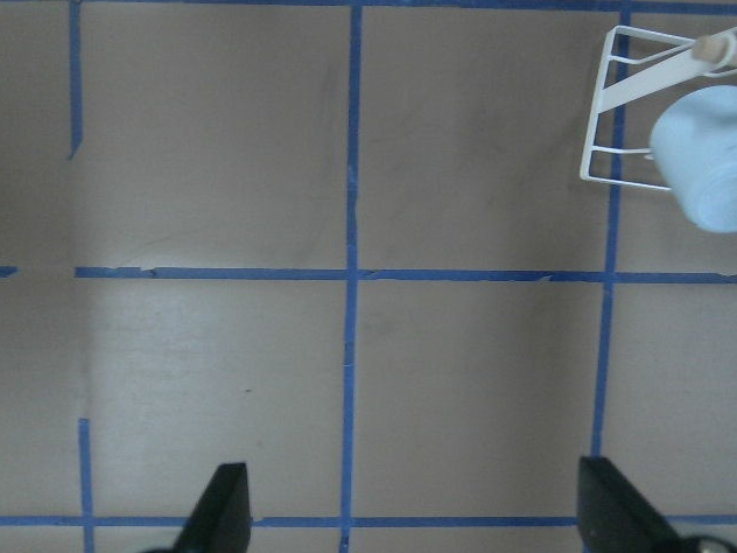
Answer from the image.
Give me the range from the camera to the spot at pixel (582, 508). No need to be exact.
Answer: 14 cm
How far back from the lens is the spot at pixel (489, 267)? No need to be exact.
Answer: 50 cm
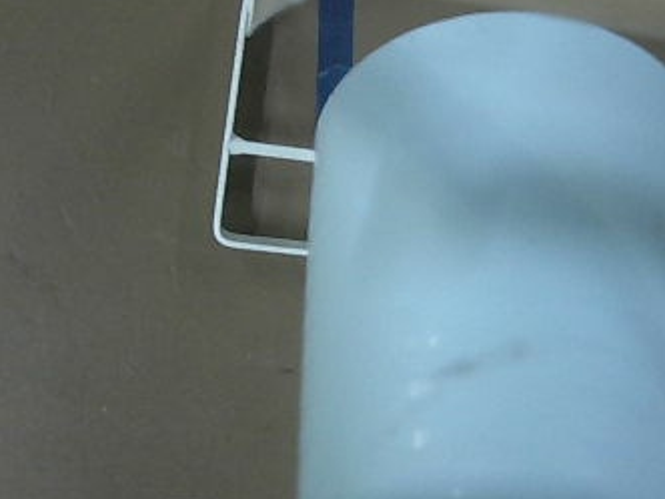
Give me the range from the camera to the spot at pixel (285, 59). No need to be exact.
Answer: 26 cm
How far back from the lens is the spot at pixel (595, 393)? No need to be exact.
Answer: 12 cm
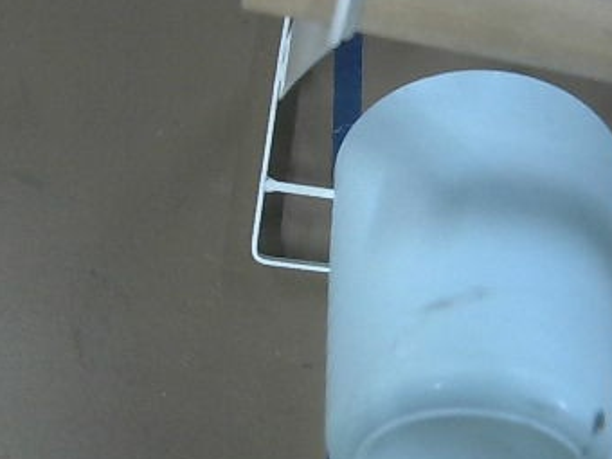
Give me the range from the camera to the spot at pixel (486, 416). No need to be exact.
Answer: 14 cm
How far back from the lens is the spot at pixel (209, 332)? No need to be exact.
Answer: 31 cm
